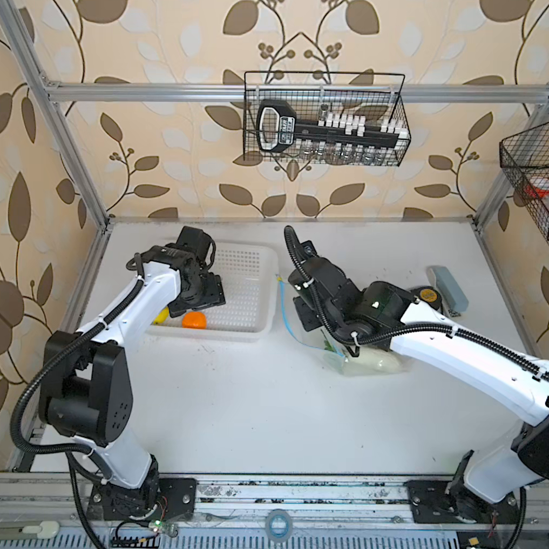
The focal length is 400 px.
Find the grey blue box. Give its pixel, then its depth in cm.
(453, 293), 98.9 cm
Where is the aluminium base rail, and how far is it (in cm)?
(343, 514), 74.5 cm
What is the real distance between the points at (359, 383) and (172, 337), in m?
0.463
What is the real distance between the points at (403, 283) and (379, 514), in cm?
56.0
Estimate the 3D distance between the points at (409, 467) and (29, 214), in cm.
99.4
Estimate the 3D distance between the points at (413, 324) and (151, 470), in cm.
49.8
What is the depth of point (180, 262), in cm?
62.8
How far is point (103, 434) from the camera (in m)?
0.465
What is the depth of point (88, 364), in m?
0.503
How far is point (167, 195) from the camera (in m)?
1.196
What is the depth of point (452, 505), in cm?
73.3
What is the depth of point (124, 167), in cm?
112.0
